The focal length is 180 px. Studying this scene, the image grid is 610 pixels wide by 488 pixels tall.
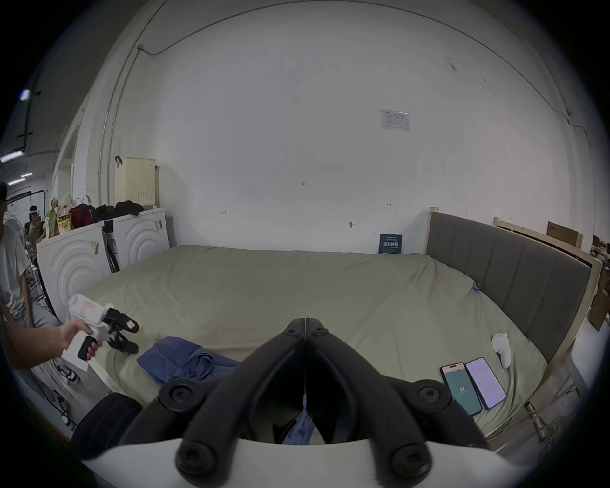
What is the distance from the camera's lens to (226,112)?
3.747ft

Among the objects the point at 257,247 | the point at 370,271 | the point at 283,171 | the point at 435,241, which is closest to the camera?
the point at 370,271

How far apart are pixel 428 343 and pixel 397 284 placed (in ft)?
1.17

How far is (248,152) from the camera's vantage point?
4.002 ft

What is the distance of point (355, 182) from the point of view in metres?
1.19

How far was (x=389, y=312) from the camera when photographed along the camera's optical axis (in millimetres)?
549

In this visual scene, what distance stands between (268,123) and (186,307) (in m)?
1.29

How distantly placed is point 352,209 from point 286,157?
0.61 m

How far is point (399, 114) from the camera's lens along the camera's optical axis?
3.285 ft

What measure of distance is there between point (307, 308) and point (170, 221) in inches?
66.22

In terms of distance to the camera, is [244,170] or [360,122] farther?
[244,170]

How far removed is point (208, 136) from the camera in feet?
3.97

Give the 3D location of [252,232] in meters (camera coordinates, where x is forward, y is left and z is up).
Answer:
(1.378, 0.412, 0.093)

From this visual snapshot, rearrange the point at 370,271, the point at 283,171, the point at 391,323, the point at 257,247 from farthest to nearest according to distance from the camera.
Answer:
the point at 257,247, the point at 283,171, the point at 370,271, the point at 391,323

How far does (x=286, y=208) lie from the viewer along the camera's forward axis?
51.10 inches

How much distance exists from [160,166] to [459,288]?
2.48m

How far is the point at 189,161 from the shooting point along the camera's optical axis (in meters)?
1.29

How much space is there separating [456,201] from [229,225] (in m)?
1.87

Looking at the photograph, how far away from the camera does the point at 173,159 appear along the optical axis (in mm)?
1299

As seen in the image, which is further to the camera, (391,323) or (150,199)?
(150,199)

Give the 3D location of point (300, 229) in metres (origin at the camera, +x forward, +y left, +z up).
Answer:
(1.324, 0.033, 0.111)

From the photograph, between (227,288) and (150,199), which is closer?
(227,288)

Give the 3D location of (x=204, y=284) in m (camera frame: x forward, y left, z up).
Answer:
(0.733, 0.462, -0.186)
